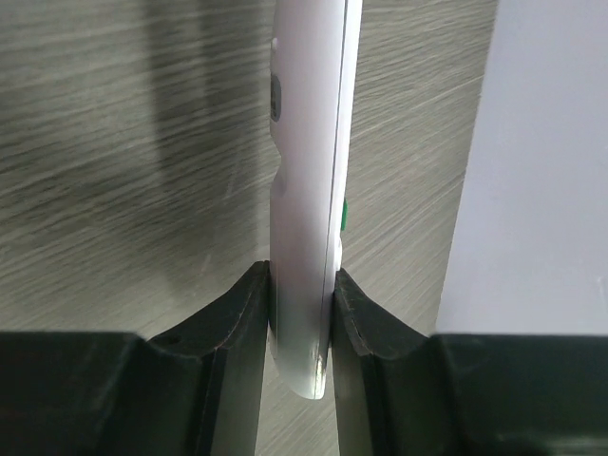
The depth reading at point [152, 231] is 13.6 centimetres.
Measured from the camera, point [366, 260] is 26.4 centimetres away.
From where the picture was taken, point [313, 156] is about 9.7 centimetres away.
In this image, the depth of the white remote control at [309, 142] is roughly 9.6 centimetres.
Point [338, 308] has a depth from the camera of 10.1 centimetres.
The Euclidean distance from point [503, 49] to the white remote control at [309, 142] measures 27.8 centimetres.
